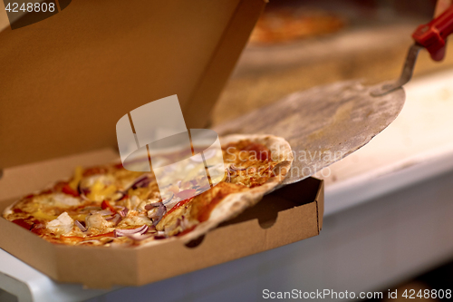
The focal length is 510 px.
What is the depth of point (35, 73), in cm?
54.0
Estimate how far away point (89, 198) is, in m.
0.596
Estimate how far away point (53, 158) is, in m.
0.668
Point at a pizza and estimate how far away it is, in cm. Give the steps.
Position in the image: (293, 24)
Edge pixels: (252, 32), (342, 19)
Size in pixels = sqrt((342 - 252)^2 + (32 - 19)^2) = 91 px
Real size: about 29.2 cm
Distance from the camera = focal length * real size / size in pixels = 510 * 29.2 / 91 = 163.6 cm
